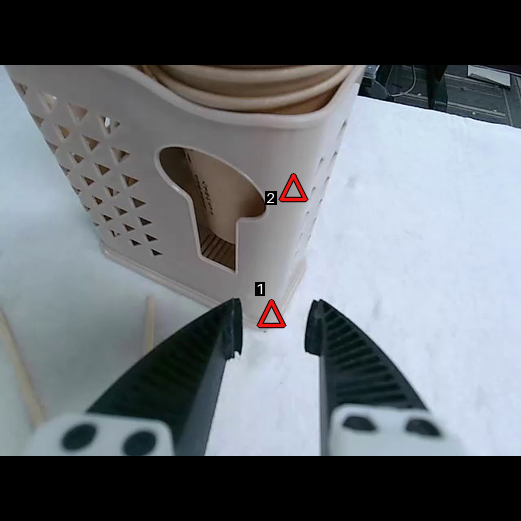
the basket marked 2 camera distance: 5.3 inches
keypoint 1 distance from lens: 9.2 inches
